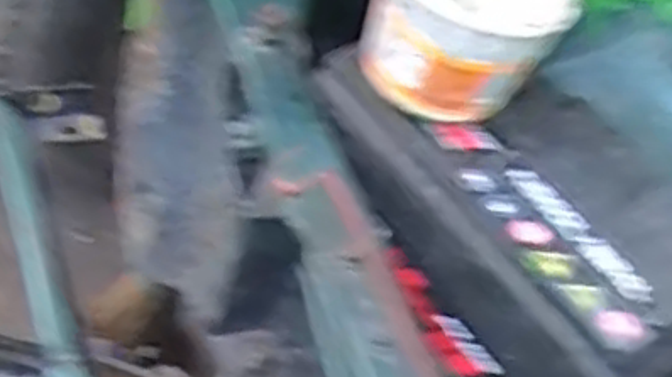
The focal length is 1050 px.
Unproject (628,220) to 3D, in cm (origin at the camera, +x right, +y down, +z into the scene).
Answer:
(15.0, 1.8, 56.3)

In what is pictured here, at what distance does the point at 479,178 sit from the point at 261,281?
14.3cm

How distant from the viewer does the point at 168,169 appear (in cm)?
78.1

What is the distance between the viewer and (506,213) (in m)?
0.551

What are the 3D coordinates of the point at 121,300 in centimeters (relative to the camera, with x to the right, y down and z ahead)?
(-31.4, 16.2, 149.8)

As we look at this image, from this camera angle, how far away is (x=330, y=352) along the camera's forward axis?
51.2cm

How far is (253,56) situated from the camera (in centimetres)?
60.6

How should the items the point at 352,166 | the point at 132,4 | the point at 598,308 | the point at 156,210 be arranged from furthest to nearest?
the point at 156,210, the point at 132,4, the point at 352,166, the point at 598,308

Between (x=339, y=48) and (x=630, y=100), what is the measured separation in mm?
279

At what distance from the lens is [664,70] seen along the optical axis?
781mm

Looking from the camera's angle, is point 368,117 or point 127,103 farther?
point 127,103

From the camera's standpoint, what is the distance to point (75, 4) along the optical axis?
55.70 inches

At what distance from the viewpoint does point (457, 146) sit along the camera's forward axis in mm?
576

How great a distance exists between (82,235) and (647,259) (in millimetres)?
1444

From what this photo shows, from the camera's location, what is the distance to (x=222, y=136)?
727 mm

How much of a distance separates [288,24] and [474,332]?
7.79 inches

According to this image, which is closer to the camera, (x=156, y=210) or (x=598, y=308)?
(x=598, y=308)

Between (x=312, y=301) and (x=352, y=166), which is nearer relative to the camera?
(x=312, y=301)

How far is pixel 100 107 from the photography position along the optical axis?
763mm

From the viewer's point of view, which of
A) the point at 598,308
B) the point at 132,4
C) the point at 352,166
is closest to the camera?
the point at 598,308

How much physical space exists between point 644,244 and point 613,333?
60 millimetres

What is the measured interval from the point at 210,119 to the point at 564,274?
0.974ft

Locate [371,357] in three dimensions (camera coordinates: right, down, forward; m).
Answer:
(0.017, 0.080, 0.496)
